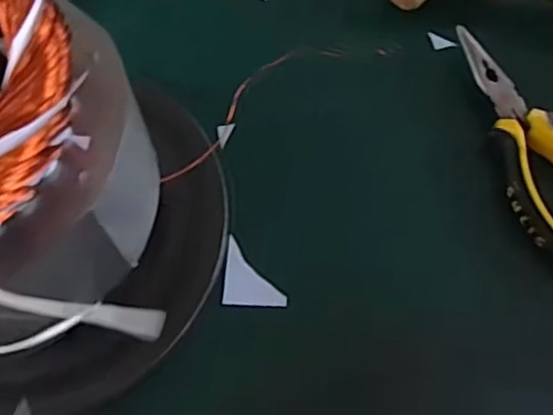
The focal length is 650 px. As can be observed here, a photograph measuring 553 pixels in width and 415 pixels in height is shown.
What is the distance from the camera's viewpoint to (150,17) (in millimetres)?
415

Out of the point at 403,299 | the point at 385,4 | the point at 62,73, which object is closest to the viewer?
the point at 62,73

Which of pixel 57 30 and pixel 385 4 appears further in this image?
pixel 385 4

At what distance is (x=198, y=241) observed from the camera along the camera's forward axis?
0.342 meters

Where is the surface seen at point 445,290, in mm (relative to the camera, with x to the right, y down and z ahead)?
(95, 46, 366)

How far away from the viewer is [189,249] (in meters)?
0.341

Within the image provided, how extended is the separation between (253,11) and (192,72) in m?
0.060

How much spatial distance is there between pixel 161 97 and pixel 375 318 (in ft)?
0.595

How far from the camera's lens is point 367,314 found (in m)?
0.379

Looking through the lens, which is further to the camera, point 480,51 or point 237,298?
point 480,51

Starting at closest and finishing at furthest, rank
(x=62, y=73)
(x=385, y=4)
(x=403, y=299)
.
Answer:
1. (x=62, y=73)
2. (x=403, y=299)
3. (x=385, y=4)

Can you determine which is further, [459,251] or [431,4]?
[431,4]

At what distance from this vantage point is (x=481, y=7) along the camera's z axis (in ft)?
1.368

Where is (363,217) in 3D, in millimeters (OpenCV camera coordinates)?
(54, 6, 395)

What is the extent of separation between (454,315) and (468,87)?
133 millimetres

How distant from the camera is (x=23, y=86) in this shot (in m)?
0.215

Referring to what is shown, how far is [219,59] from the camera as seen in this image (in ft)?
1.322

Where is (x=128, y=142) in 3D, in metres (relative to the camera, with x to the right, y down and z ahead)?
(-0.069, -0.031, 0.306)

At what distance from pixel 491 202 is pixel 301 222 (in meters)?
0.115

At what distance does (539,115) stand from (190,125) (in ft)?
0.659

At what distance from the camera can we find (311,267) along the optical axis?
39.9cm

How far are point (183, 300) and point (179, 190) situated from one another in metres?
0.061

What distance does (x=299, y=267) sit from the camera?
1.309ft
